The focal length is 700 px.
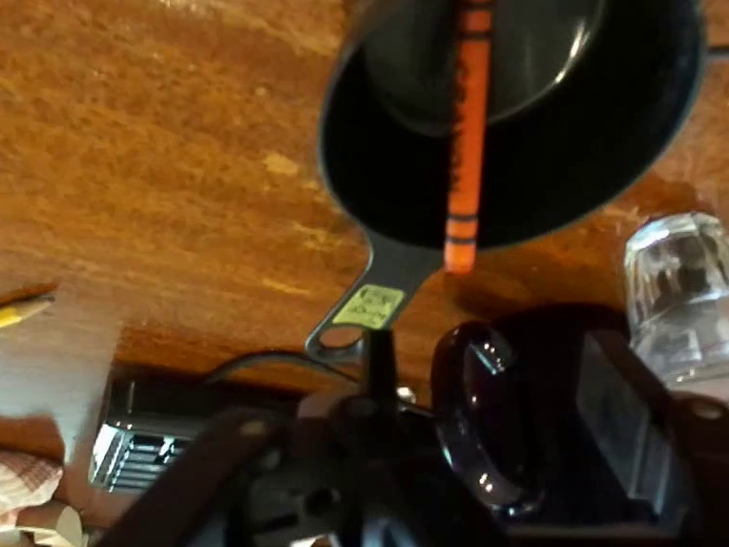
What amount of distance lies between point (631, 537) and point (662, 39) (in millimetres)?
115

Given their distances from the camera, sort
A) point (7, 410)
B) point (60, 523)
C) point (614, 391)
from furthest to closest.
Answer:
point (60, 523) > point (7, 410) > point (614, 391)

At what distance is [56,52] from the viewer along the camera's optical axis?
184mm

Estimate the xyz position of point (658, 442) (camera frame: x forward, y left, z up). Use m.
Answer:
(0.129, -0.054, -0.031)

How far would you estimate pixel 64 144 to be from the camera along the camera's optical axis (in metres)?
0.210

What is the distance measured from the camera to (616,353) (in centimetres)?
15.3

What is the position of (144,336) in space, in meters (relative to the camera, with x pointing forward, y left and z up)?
(0.301, 0.095, -0.027)

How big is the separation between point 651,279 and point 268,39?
0.498 ft

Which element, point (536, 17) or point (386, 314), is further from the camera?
point (386, 314)

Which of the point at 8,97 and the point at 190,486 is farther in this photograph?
the point at 8,97

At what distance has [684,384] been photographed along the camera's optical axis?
23.6cm

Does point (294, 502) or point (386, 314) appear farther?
point (386, 314)

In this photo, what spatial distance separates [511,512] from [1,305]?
212 mm

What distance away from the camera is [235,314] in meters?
0.289

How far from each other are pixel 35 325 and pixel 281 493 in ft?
0.712

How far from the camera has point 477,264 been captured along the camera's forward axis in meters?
0.268

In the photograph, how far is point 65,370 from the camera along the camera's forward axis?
0.324 m

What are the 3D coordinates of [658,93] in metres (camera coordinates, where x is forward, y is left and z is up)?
(0.164, -0.068, 0.042)

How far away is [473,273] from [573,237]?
0.040 meters

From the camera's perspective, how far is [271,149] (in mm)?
214

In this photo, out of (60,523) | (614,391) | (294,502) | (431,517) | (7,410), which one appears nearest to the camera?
(431,517)

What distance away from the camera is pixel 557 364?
278 millimetres
